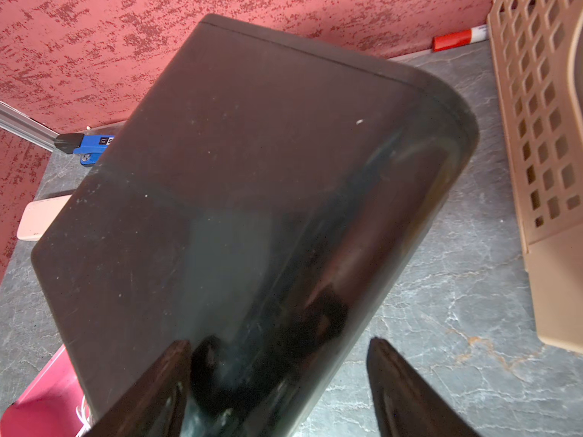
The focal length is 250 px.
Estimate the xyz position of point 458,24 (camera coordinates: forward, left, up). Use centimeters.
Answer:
(30.7, -19.6, 21.4)

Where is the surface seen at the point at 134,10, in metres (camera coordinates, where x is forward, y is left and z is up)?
(0.304, 0.200, 0.247)

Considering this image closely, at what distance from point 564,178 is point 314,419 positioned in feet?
0.87

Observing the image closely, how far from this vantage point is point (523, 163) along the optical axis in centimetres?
23.1

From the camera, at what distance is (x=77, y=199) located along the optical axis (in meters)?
0.17

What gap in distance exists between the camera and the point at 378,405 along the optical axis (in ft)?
0.29

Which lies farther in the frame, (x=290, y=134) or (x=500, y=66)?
(x=500, y=66)

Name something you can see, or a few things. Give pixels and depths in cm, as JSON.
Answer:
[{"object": "red-and-white marker", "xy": [460, 38], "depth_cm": 30.6}, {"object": "cabinet", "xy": [232, 166], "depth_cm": 12.5}]

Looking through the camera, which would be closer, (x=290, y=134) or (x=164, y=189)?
(x=290, y=134)

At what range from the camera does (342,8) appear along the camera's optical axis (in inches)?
11.55

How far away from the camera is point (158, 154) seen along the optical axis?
0.15 metres

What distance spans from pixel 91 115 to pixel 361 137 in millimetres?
634

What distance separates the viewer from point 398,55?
340 mm

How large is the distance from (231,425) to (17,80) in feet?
2.16

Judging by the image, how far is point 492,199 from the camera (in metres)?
0.25

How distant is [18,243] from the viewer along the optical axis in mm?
479

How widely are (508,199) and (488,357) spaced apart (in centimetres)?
13.1

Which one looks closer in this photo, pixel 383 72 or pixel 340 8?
pixel 383 72
